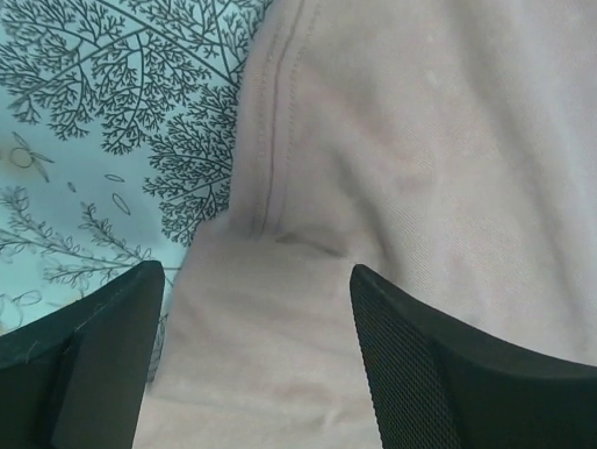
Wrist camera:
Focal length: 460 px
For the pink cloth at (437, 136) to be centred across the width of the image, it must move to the left.
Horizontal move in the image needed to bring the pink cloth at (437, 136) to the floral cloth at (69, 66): left.
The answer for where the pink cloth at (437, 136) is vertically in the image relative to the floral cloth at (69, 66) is down.
